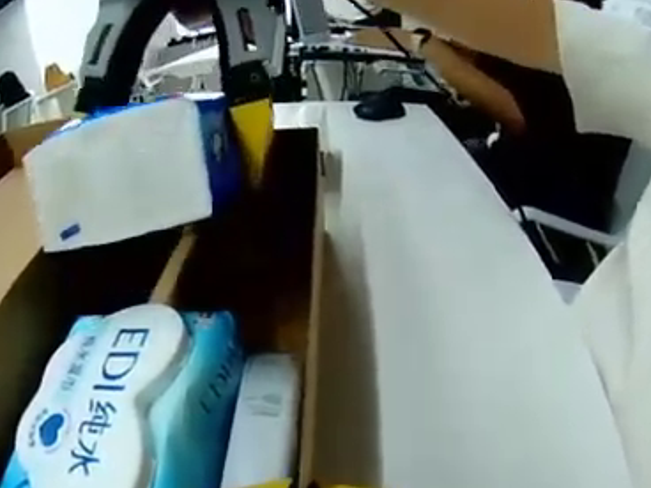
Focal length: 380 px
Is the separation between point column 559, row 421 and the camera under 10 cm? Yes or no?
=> no
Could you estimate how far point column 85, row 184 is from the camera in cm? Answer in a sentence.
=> Measured from the camera, point column 85, row 184 is 14 cm away.
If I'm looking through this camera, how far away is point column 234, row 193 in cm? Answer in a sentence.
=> The photo places point column 234, row 193 at a depth of 17 cm.
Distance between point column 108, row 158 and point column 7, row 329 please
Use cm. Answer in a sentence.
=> Between point column 108, row 158 and point column 7, row 329, the distance is 10 cm.
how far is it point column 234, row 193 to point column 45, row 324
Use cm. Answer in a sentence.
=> Going straight from point column 234, row 193 to point column 45, row 324 covers 13 cm.
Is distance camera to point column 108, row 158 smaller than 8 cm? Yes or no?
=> no
